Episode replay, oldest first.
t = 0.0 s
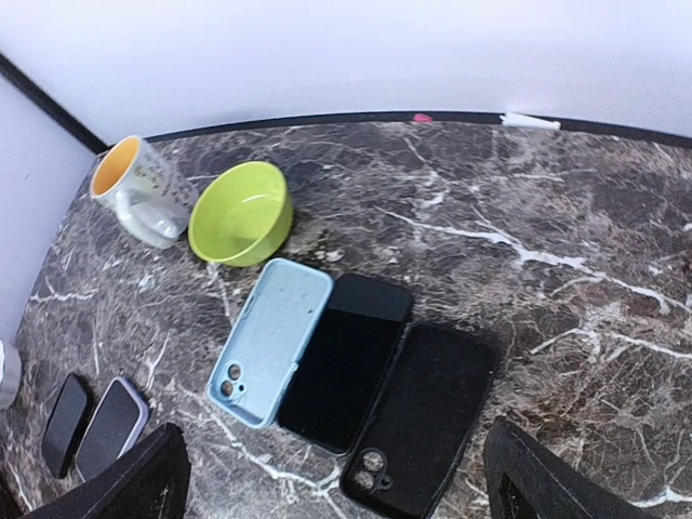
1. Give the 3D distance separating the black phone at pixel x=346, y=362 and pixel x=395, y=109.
approximately 30 centimeters
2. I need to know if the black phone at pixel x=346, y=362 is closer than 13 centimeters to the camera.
no
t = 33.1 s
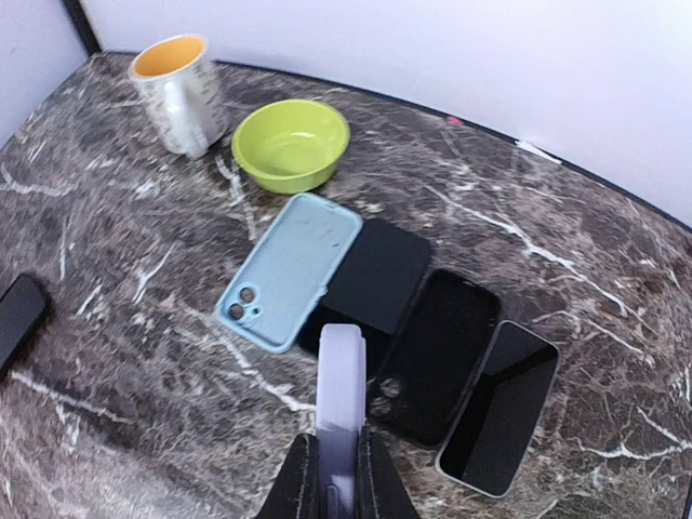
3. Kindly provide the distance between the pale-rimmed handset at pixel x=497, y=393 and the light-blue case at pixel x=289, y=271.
approximately 21 centimeters
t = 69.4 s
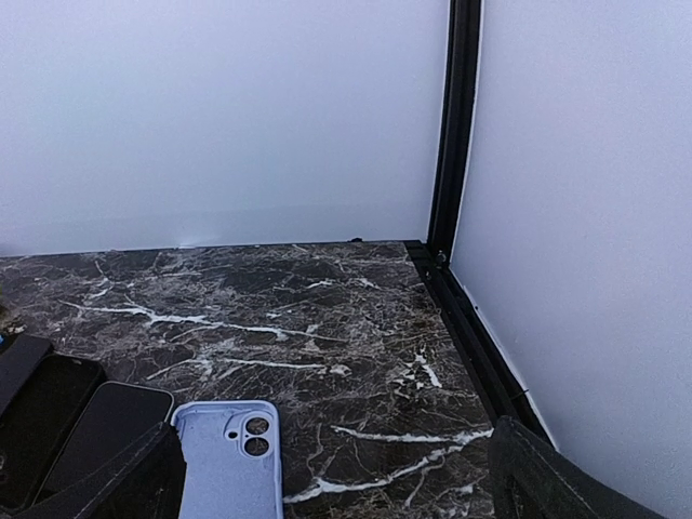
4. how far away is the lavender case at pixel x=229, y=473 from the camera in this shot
approximately 20 centimeters
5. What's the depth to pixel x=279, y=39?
approximately 38 centimeters
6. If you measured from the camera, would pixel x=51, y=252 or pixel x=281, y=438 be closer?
pixel x=281, y=438
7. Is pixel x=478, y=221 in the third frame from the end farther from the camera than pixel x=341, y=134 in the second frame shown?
no
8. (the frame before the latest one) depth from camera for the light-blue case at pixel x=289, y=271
approximately 33 centimeters
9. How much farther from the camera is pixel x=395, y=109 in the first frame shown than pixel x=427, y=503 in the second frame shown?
18 centimeters
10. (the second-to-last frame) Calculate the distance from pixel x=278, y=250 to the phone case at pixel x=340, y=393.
approximately 26 centimeters
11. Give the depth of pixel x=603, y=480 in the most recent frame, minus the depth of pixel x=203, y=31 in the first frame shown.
-19 centimeters
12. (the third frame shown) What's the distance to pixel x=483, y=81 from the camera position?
approximately 38 centimeters
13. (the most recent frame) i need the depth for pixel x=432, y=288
approximately 43 centimeters
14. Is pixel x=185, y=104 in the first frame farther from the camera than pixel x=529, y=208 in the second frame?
yes
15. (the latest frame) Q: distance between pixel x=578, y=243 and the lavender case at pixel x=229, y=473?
approximately 30 centimeters
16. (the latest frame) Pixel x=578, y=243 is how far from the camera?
approximately 25 centimeters
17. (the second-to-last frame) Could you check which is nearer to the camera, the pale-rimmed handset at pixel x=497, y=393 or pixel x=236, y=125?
the pale-rimmed handset at pixel x=497, y=393
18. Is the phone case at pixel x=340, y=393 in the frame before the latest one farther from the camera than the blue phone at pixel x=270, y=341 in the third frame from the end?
no
